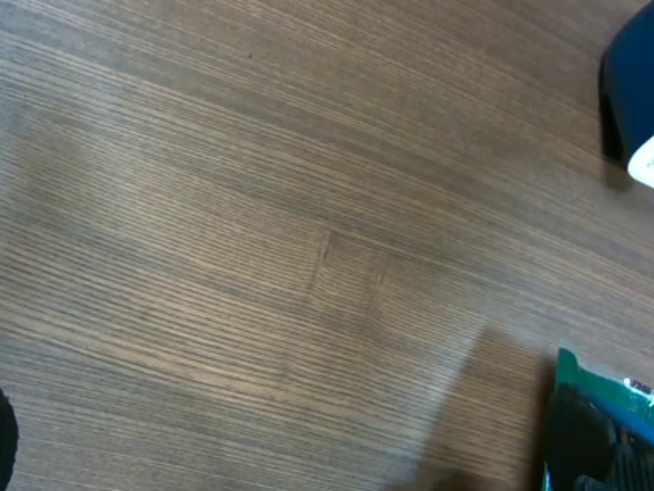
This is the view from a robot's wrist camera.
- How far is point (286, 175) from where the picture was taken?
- 27.8 cm
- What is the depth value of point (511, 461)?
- 30.9 cm
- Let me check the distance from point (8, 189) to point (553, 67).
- 34.2 cm
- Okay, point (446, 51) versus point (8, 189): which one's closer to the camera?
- point (8, 189)
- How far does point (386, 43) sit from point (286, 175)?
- 10.7 cm
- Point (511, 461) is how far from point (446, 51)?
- 24.9 cm
